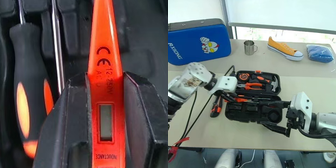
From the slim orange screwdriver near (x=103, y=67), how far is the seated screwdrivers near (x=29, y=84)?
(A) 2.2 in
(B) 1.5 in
A
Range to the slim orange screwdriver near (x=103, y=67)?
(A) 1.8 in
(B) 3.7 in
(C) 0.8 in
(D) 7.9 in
B
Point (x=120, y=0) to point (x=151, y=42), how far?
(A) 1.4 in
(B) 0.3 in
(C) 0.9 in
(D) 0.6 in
A
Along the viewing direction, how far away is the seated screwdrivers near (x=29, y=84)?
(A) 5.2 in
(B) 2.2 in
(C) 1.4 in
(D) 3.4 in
A
